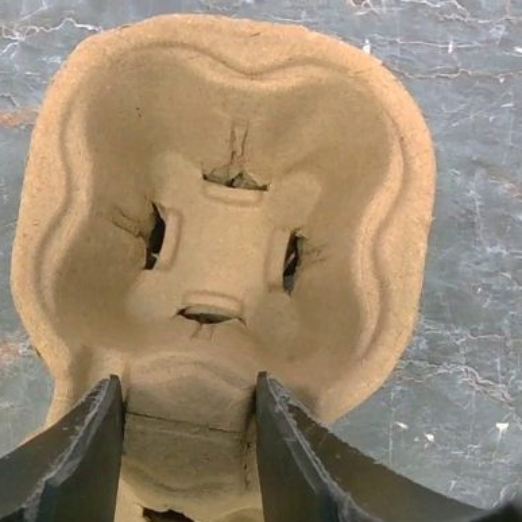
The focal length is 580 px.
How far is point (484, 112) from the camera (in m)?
0.226
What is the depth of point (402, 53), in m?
0.232
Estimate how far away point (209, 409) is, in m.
0.150
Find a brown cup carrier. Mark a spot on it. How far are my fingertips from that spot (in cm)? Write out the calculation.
Where the fingertips would meet: pixel (189, 391), depth ≈ 15.0 cm
Brown cup carrier: pixel (232, 174), depth ≈ 18.4 cm
Forward = object depth - fingertip depth = 18.4 - 15.0 = 3.4 cm
Right of the fingertips ≈ 1.3 cm
Down from the fingertips ≈ -6.4 cm
Distance = √(forward² + right² + down²) = √(3.4² + 1.3² + (-6.4)²) = 7.4 cm
